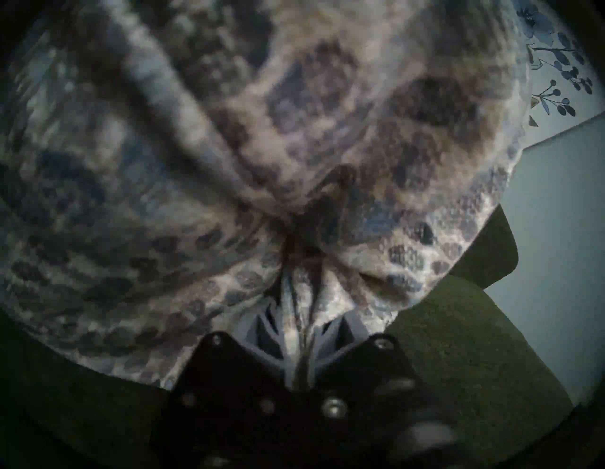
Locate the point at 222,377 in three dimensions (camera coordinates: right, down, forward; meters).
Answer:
(-0.023, 0.045, 0.066)

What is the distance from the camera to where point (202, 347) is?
0.249 ft

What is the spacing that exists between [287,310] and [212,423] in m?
0.050

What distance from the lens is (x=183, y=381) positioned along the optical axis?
64 mm

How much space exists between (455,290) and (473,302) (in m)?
0.029

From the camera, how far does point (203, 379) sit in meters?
0.065

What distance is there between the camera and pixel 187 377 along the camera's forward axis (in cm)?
6.5

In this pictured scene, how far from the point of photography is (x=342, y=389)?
62 mm

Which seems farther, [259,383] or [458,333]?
[458,333]

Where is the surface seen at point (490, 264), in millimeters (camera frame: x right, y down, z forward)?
(446, 75, 479)

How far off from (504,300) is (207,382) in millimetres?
1092

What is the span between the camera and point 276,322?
0.299 feet

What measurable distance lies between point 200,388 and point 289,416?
0.028 metres

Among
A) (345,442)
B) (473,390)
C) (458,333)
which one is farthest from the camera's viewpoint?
(458,333)

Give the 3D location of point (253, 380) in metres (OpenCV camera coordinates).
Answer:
(-0.014, 0.045, 0.066)

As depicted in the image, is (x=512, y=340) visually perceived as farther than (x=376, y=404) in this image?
Yes

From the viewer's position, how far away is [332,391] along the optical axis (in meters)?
0.062

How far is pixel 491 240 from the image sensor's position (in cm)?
47.2

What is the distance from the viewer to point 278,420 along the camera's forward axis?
2.15 inches

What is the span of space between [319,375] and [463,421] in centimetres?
10.5

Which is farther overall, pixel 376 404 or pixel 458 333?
pixel 458 333

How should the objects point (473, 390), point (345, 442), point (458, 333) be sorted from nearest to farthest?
point (345, 442) → point (473, 390) → point (458, 333)

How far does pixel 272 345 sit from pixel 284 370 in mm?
13
